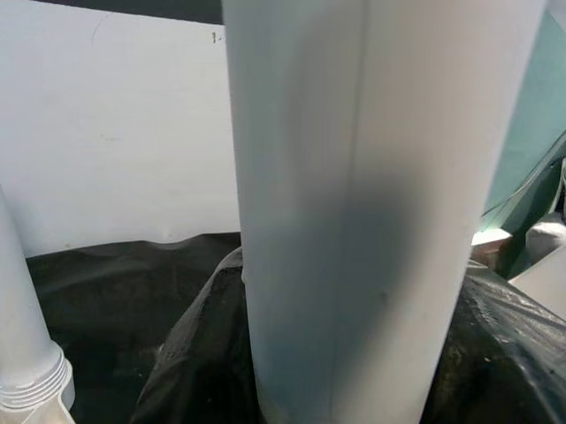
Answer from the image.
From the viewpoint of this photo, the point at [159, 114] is 19.7 inches away.
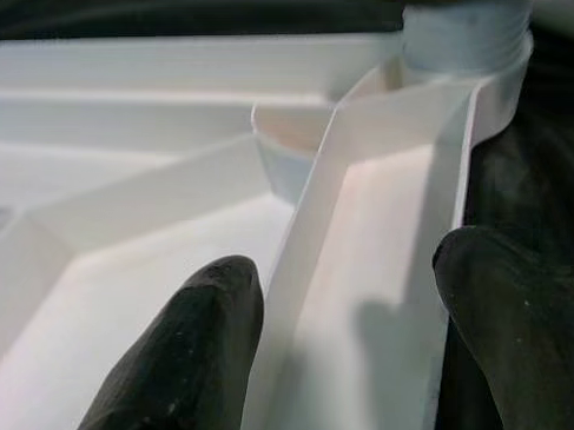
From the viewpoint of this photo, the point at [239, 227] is 8.0 inches away.
